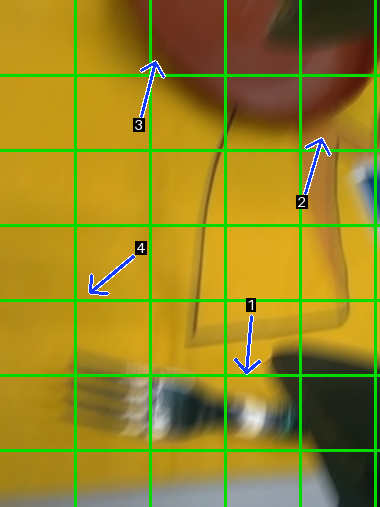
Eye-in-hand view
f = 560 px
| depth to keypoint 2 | 0.33 m |
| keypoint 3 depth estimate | 0.30 m |
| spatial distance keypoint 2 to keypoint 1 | 0.15 m |
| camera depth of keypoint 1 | 0.27 m |
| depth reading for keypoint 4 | 0.25 m |
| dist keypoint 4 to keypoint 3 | 0.13 m |
